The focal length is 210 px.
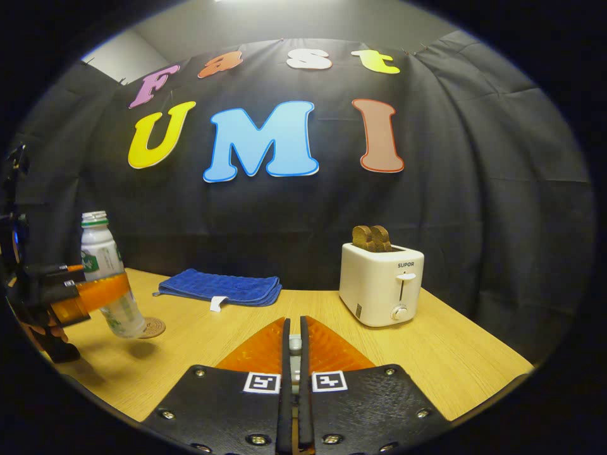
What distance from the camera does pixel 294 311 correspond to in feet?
1.424

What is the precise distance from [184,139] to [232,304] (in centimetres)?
62.6

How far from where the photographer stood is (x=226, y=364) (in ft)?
0.224

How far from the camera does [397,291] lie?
316mm

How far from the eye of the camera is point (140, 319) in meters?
0.173

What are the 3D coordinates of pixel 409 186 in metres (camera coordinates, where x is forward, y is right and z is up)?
(0.557, 0.335, 0.148)

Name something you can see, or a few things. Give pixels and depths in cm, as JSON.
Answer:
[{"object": "round brown coaster", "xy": [153, 327], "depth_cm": 26.4}]

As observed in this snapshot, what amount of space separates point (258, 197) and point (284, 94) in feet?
1.440

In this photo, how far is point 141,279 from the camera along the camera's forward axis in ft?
1.704

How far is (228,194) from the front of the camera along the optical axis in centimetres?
56.0

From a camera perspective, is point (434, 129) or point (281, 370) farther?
point (434, 129)

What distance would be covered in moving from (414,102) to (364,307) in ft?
2.645

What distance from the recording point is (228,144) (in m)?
0.549

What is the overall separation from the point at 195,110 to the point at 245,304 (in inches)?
30.76

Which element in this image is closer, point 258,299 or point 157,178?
point 258,299

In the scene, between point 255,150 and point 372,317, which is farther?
point 255,150

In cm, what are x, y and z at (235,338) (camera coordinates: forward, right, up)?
(29.9, -12.1, -23.1)

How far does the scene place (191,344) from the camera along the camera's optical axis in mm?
252
